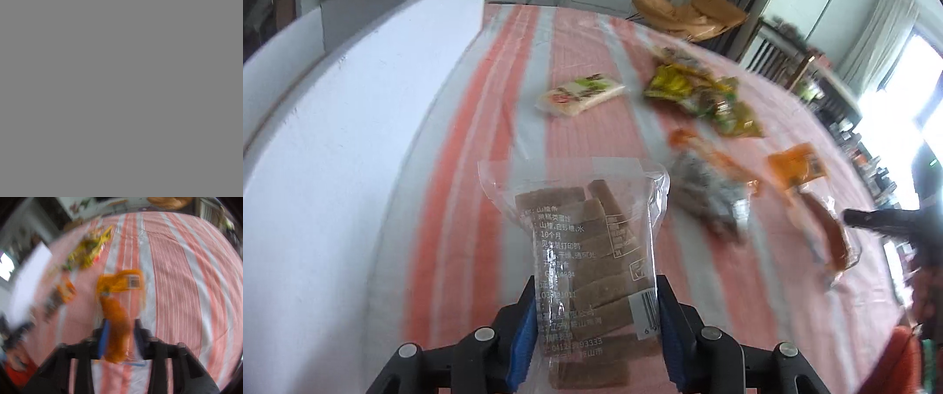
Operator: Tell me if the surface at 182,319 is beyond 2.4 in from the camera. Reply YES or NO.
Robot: YES.
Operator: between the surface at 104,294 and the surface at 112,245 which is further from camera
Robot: The surface at 112,245.
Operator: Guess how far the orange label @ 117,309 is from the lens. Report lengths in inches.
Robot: About 5.7 in.
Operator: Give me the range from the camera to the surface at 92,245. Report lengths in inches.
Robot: About 9.8 in.
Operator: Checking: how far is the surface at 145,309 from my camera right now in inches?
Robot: About 6.4 in.
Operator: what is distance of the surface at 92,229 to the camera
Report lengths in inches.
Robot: About 14.5 in.
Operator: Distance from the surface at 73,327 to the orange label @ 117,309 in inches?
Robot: About 4.9 in.
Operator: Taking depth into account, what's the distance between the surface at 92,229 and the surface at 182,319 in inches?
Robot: About 20.1 in.
